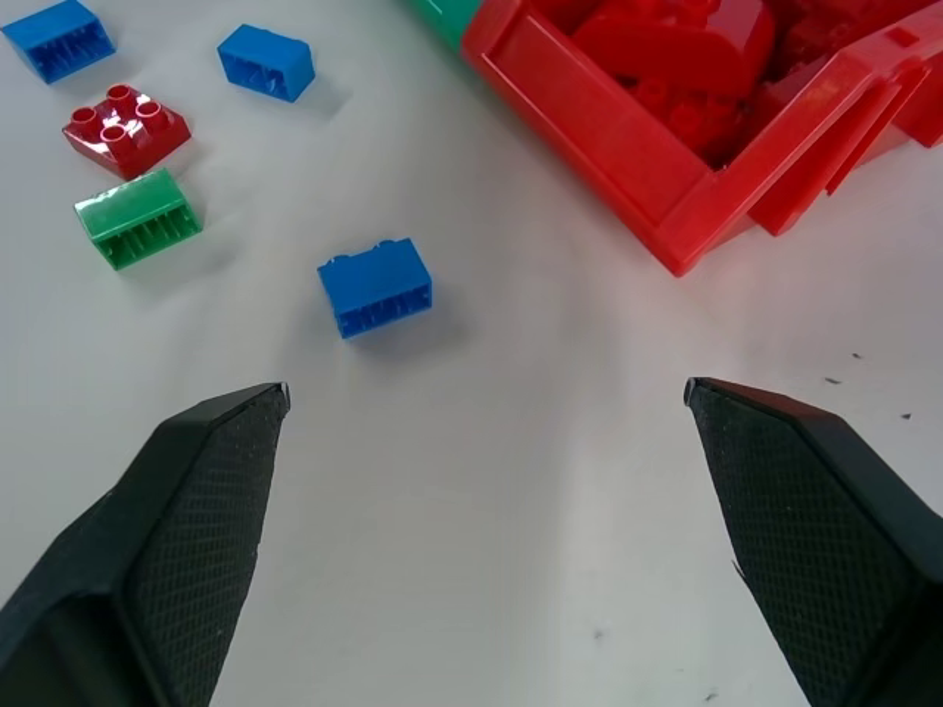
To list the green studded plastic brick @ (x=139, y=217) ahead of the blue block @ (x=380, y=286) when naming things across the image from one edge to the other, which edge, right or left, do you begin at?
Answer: left
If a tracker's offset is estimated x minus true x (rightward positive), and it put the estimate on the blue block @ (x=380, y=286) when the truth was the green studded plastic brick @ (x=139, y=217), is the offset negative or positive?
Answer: positive
